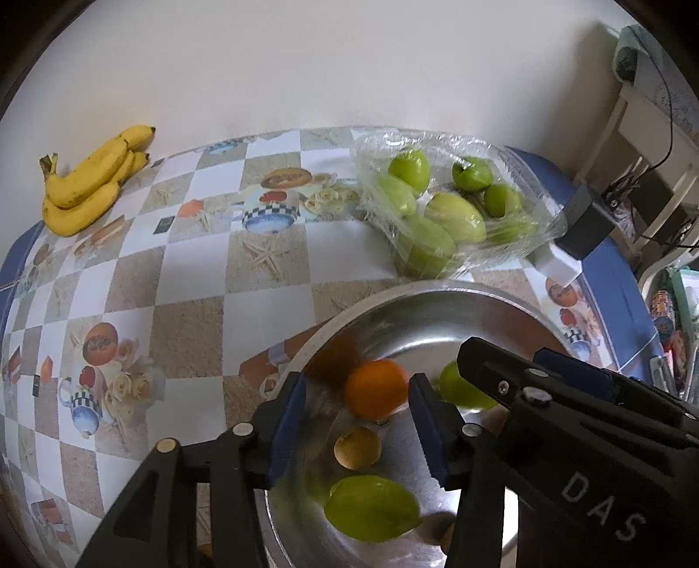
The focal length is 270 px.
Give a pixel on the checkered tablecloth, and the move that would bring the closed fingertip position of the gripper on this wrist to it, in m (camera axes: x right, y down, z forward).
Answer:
(174, 271), offset (-0.153, -0.065, 0.060)

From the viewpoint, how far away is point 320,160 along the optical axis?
0.27 m

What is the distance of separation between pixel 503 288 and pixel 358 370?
6.11 inches

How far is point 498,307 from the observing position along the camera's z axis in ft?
0.56

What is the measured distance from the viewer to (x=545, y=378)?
67mm

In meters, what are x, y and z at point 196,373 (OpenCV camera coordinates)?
(-0.108, 0.045, 0.157)

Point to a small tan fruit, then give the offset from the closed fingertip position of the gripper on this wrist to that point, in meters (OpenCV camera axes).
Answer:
(357, 448), offset (0.002, 0.040, -0.002)

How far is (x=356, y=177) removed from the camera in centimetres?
25.7

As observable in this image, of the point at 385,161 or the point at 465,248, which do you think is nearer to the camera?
the point at 465,248

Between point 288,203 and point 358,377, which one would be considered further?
point 288,203

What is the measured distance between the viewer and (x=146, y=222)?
8.47 inches

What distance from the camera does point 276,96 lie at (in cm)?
25.9

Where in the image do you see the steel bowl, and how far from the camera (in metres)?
(420,293), 0.162 metres

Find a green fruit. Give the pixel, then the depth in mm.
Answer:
(371, 509), 104 mm

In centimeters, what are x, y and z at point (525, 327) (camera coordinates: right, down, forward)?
(12.5, 1.5, 16.7)

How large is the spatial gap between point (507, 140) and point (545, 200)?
9.66 inches

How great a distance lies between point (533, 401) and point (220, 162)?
35.5 centimetres

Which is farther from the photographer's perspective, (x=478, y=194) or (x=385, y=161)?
(x=478, y=194)

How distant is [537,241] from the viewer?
194 millimetres

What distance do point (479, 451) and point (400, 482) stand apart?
3.87 inches

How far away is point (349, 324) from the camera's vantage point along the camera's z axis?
0.15 meters

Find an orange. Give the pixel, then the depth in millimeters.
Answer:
(376, 393), 134 millimeters
